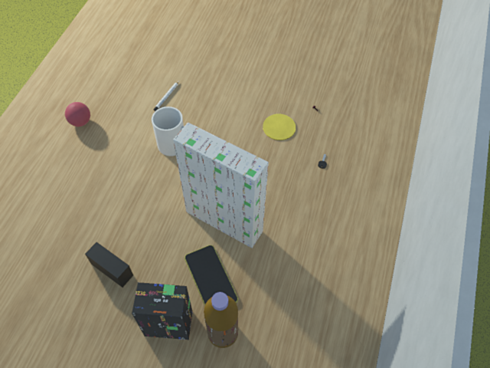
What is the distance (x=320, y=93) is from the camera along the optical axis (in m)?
1.483

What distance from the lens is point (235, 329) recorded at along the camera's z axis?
102.9 centimetres

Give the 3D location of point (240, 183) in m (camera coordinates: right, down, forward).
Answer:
(-0.008, -0.001, 1.006)

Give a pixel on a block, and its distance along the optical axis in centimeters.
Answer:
(109, 264), 113.1 centimeters

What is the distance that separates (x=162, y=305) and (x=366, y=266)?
19.32 inches

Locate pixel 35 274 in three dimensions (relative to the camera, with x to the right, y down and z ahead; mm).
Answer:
(-481, 208, 1178)

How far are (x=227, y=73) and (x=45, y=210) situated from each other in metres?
0.641

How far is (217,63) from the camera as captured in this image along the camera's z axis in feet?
5.063

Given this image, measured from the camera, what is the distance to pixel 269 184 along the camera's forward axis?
1314 mm

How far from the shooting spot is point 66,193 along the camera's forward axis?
129.5cm

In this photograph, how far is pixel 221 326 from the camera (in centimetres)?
97.1

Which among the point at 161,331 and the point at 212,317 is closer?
the point at 212,317

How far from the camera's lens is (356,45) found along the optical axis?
1589mm

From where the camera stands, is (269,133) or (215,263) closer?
(215,263)

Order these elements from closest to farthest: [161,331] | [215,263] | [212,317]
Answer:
[212,317]
[161,331]
[215,263]

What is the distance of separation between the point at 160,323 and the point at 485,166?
65.4 centimetres

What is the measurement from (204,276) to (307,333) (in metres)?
0.260

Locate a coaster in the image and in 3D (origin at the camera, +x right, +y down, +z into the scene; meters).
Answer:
(279, 126), at (0.094, -0.157, 1.410)

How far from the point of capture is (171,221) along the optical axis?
1.254m
